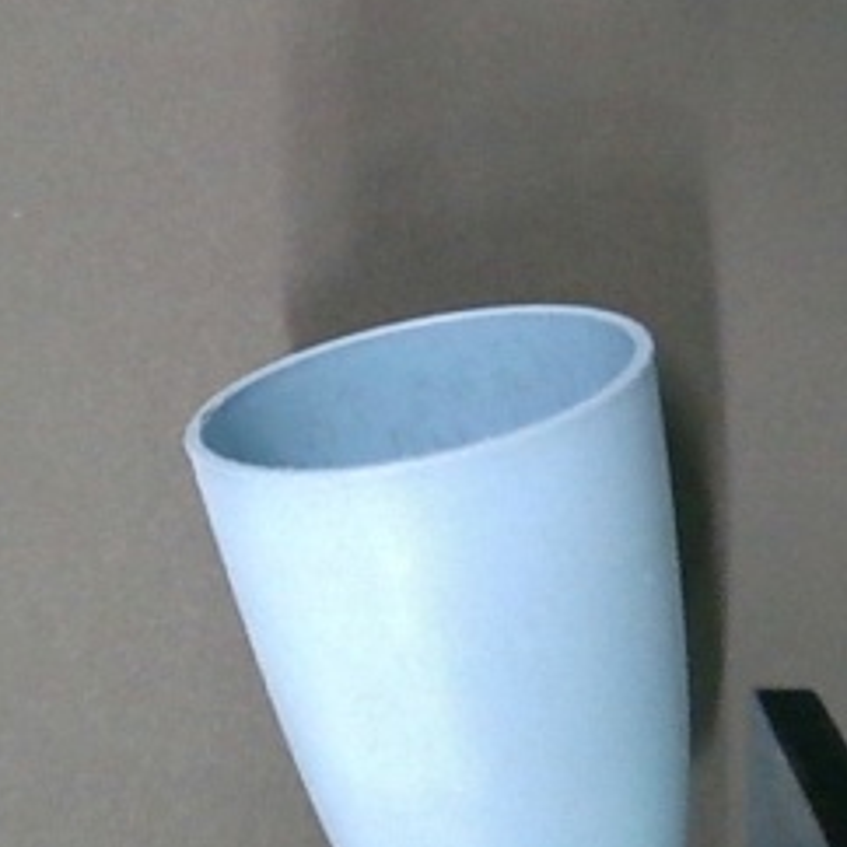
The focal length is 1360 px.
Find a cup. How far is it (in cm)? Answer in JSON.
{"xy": [432, 491], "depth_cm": 18.9}
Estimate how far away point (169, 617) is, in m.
0.27
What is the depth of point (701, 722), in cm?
27.3
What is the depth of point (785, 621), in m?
0.27
